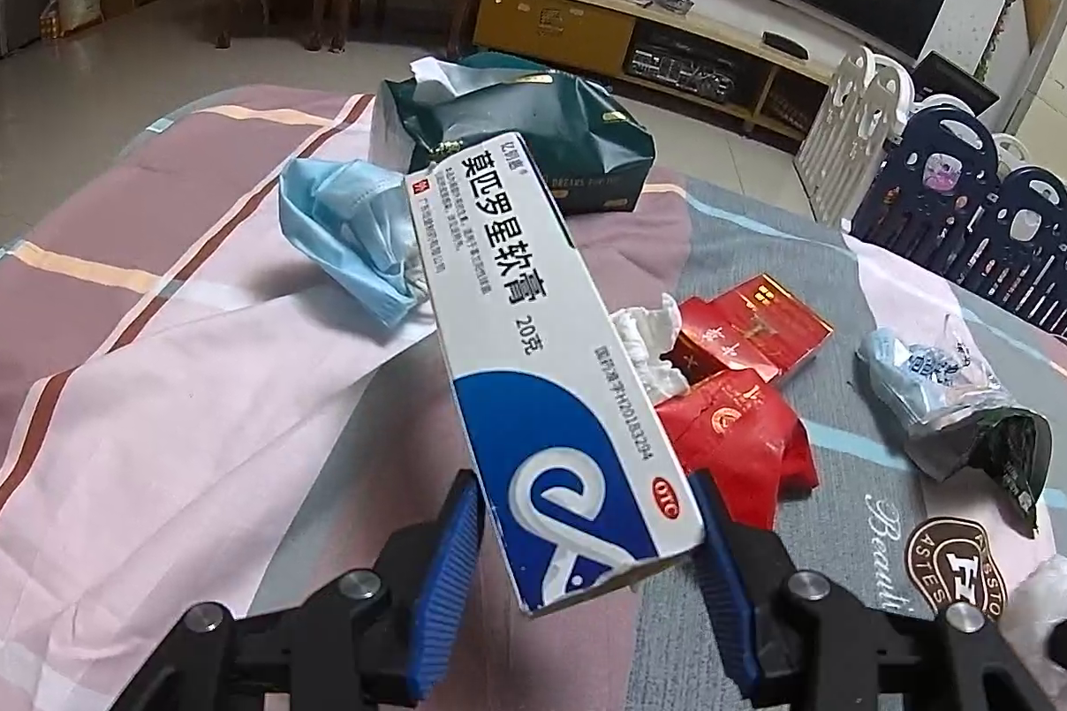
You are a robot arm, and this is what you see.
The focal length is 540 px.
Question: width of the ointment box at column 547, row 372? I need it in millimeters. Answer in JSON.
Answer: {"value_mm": 39}

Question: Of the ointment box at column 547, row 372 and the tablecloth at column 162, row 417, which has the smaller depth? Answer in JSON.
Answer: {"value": "ointment box"}

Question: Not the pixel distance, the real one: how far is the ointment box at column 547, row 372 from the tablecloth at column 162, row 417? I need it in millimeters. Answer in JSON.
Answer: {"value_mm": 166}

